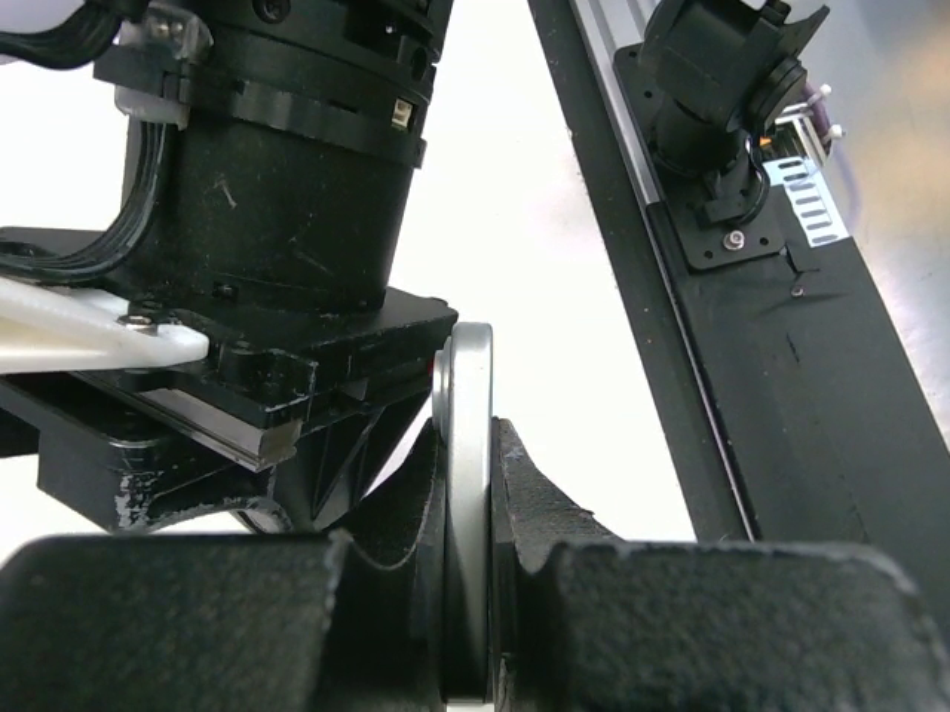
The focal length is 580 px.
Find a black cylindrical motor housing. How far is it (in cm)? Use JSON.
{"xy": [278, 218], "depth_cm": 10.6}
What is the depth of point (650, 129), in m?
0.438
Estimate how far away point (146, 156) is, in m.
0.105
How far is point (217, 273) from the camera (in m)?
0.106
